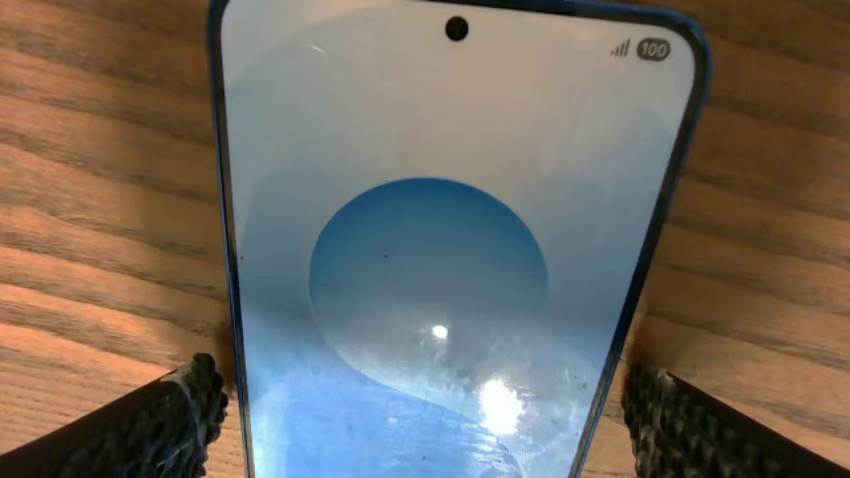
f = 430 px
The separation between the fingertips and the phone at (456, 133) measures 5.8 centimetres.
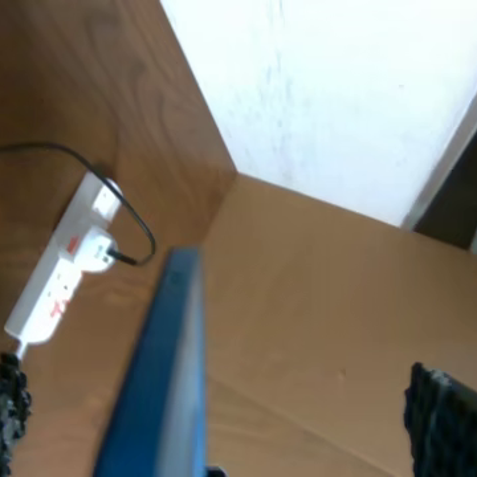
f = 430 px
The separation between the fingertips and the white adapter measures 39.4 centimetres.
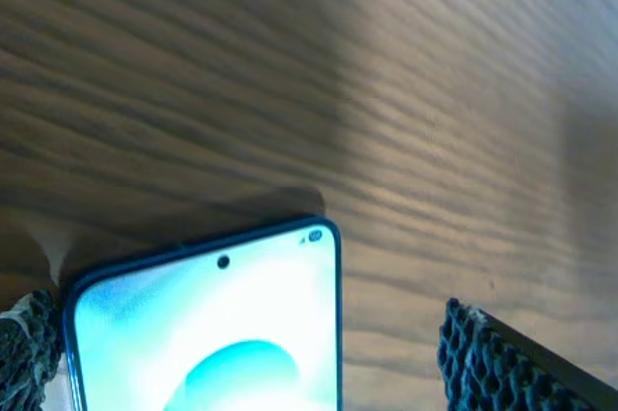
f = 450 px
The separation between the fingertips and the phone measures 2.3 centimetres.
